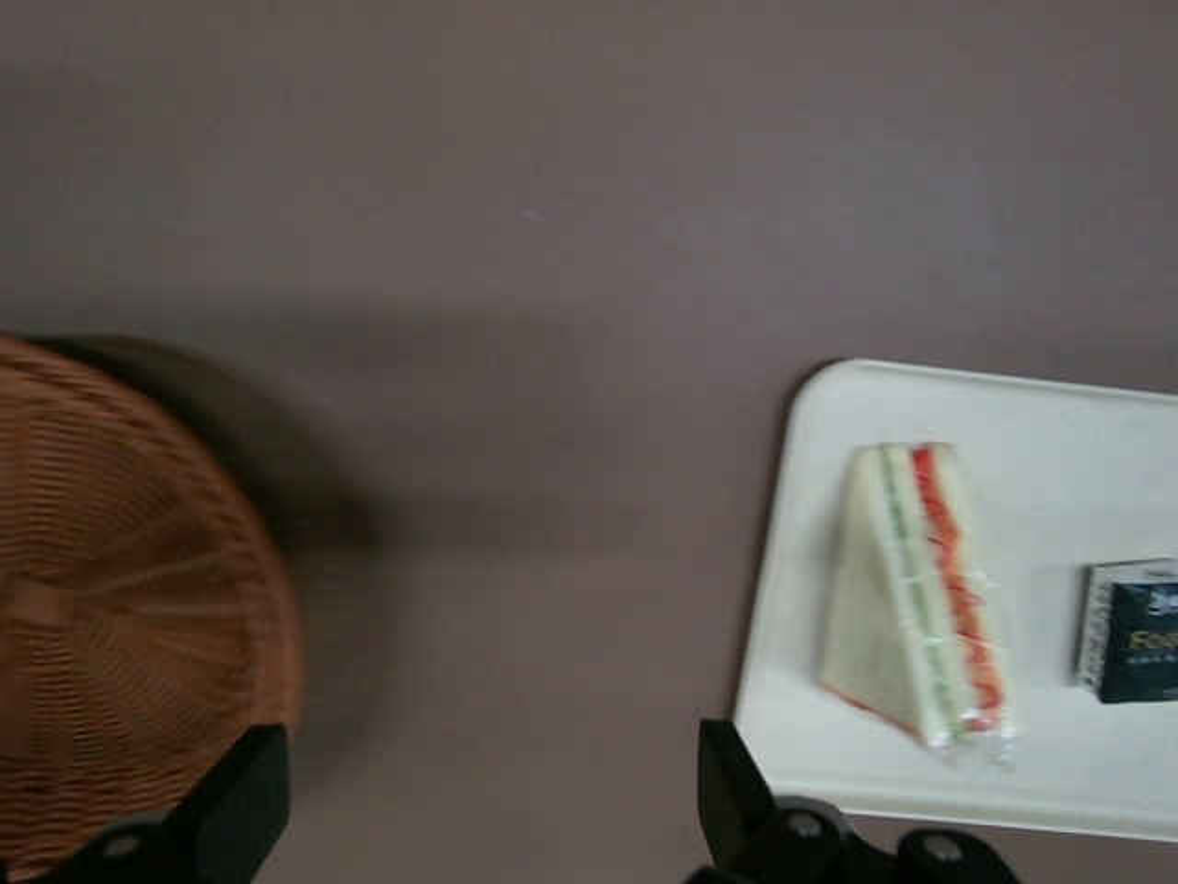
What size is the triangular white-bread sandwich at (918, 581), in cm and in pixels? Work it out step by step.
Physical span ≈ 14.4 cm
Edges: (918, 446), (918, 735)
Span in pixels = 735 - 446 = 289 px
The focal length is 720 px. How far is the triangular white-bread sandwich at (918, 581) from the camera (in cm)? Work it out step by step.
Depth = focal length * physical span / span in pixels = 720 * 14.4 / 289 = 35.9 cm
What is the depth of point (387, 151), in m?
0.34
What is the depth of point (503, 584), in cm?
39.4
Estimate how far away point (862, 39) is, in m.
0.33
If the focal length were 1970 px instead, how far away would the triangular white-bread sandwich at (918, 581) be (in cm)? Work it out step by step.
Depth = focal length * physical span / span in pixels = 1970 * 14.4 / 289 = 98.2 cm
